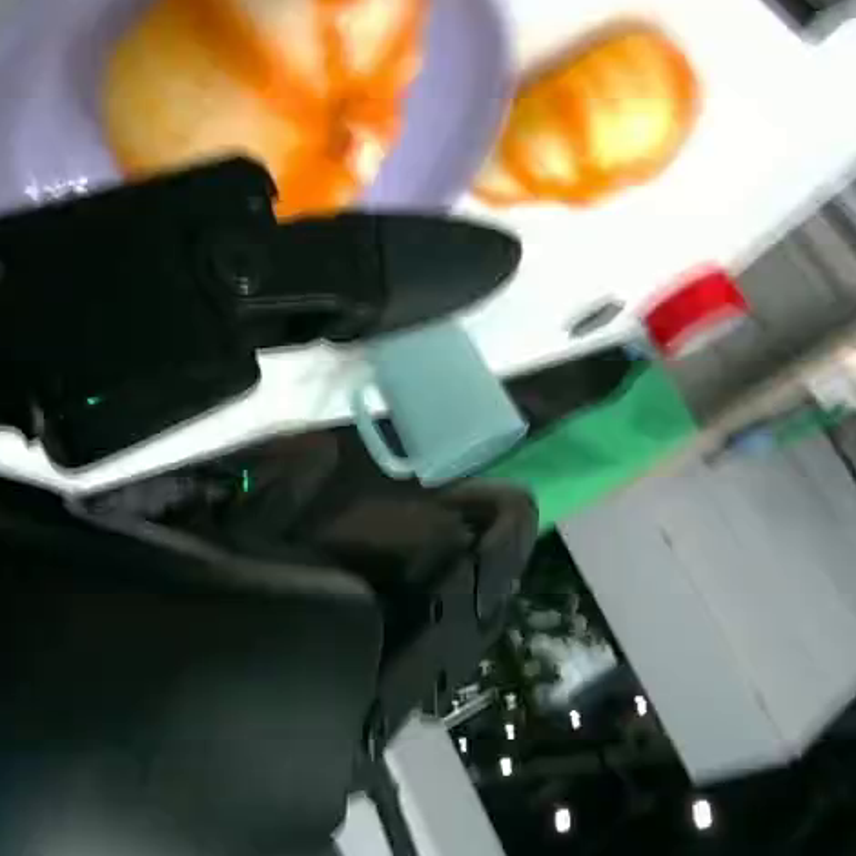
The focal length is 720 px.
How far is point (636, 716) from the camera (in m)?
4.431
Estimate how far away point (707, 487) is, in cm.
261.0
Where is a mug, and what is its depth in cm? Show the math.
Location: (456, 419)
Edge pixels: (364, 445), (487, 367)
Size in pixels = √((487 − 364)² + (445 − 367)²) = 146 px
Actual size ≈ 9.3 cm
Depth = focal length × actual size ÷ size in pixels = 720 × 9.3 ÷ 146 = 45.9 cm
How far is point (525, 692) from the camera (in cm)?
428.6
